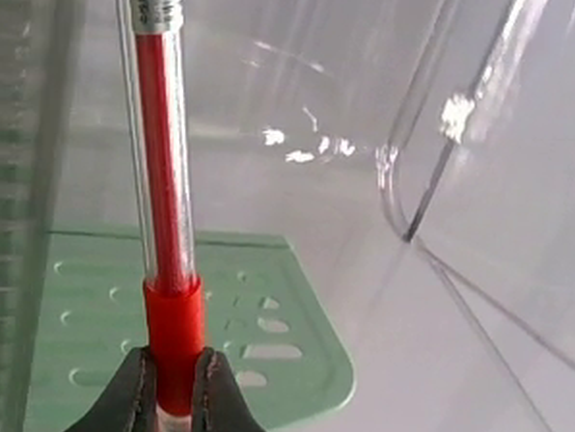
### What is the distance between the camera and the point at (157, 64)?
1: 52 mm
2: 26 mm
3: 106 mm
3

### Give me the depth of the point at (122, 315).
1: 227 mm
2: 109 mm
1

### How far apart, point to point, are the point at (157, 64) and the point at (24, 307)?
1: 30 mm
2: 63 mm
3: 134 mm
3

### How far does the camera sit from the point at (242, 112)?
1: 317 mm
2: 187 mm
1

